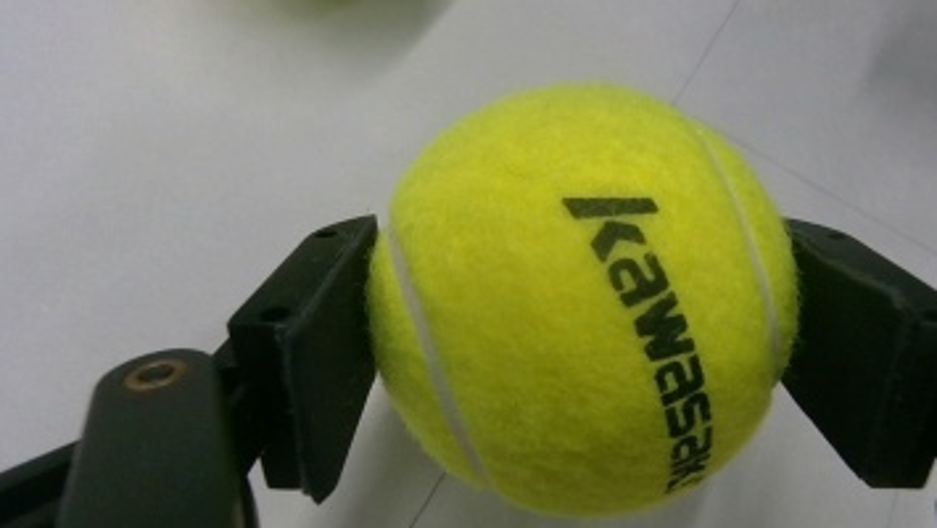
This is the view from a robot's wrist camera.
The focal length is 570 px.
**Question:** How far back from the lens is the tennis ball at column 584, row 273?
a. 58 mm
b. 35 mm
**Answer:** a. 58 mm

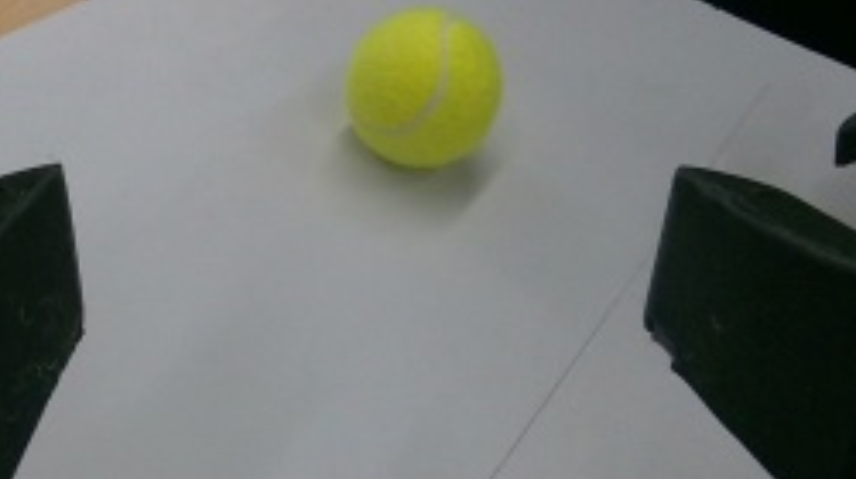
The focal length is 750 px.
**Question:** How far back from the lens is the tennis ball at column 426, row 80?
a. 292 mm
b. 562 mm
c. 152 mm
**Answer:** a. 292 mm

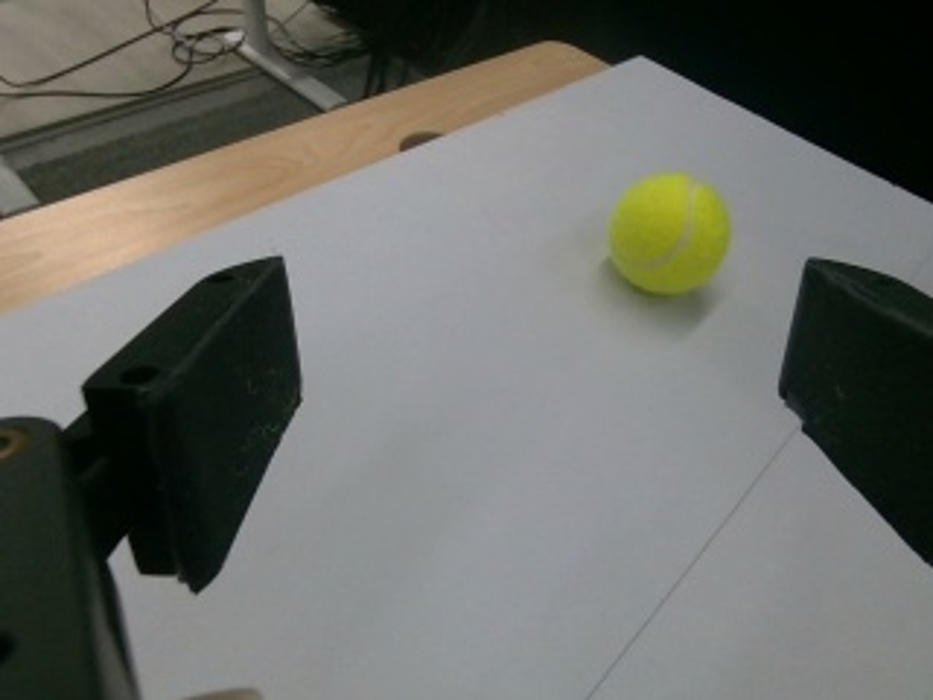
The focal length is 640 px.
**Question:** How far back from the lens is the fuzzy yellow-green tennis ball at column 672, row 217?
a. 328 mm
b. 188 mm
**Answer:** a. 328 mm

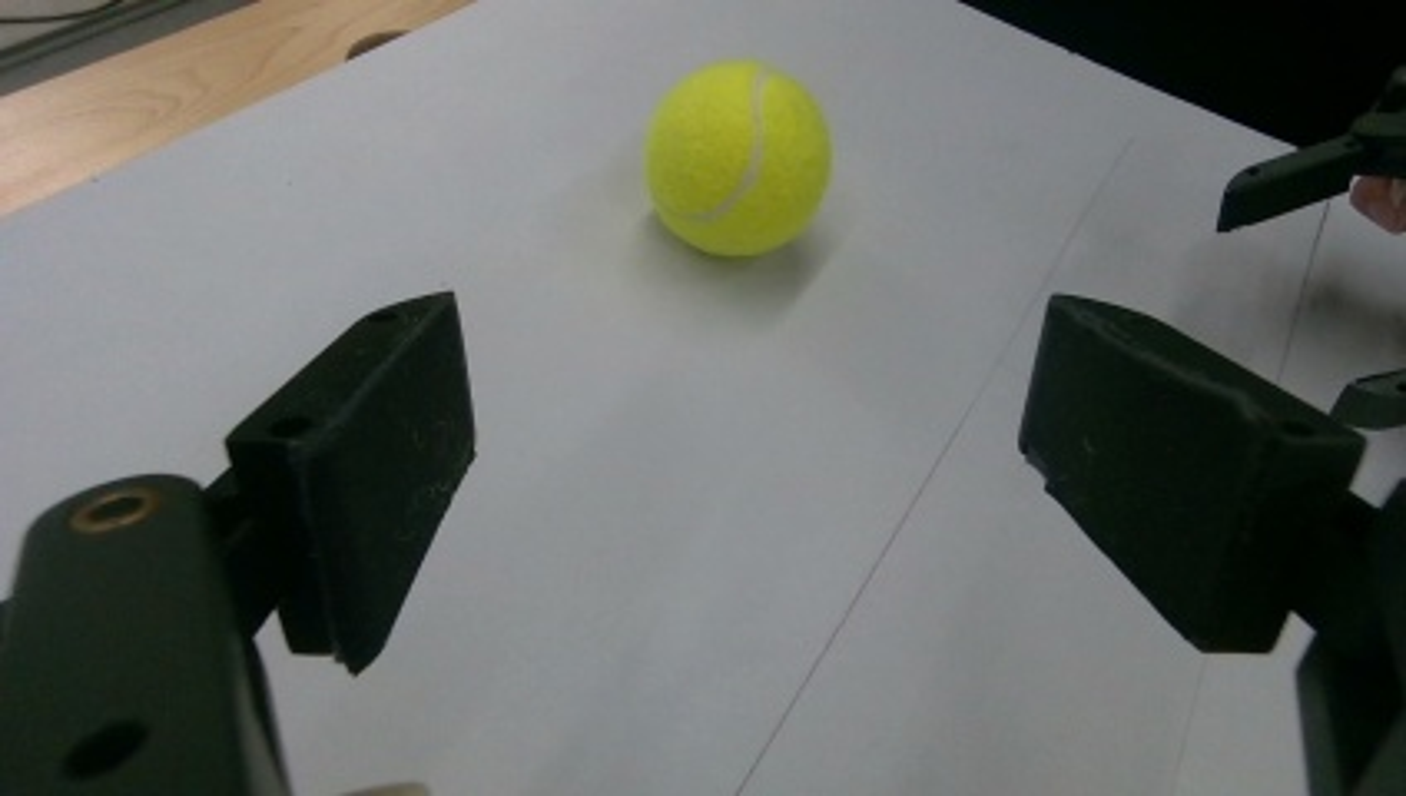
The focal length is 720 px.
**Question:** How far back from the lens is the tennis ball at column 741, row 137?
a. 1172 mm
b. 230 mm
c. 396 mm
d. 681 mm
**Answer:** b. 230 mm

